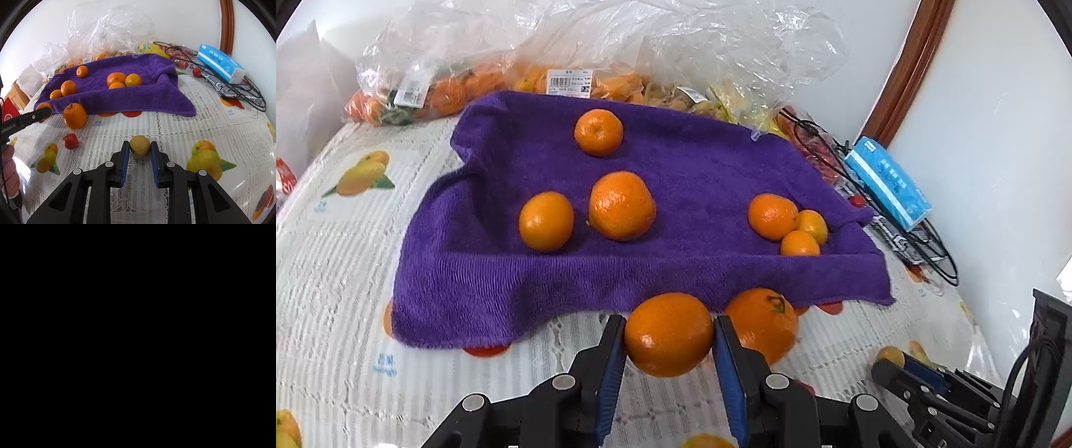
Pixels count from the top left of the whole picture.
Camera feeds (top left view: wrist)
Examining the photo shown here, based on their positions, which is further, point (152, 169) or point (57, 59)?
point (57, 59)

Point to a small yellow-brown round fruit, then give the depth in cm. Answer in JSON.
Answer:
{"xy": [139, 145], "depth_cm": 10.7}

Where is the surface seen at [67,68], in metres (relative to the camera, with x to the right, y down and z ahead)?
(-0.272, -0.183, 0.302)

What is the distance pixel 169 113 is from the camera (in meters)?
0.165

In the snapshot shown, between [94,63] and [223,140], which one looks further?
[94,63]

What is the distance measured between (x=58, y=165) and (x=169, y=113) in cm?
19.4

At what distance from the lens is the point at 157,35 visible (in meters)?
0.370

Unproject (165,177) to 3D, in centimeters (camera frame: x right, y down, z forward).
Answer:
(1.8, 4.4, 6.6)

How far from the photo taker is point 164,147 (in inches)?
5.03

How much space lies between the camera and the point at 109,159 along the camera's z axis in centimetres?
12.2

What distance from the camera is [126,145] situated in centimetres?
10.5

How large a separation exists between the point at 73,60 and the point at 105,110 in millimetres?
349

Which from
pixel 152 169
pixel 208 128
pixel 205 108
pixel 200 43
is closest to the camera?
pixel 152 169

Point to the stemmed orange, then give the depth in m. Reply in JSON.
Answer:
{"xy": [74, 115], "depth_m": 0.139}

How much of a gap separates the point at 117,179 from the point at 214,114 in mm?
177

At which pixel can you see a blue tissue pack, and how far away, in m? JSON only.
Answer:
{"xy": [221, 63], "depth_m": 0.200}

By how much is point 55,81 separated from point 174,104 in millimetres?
352

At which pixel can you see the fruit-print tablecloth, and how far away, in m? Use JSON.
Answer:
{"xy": [172, 131], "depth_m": 0.143}

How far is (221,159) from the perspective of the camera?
102 millimetres

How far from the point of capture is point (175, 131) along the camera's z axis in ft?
0.464

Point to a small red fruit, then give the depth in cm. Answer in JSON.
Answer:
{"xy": [70, 141], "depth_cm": 12.2}

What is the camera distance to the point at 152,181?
100 mm
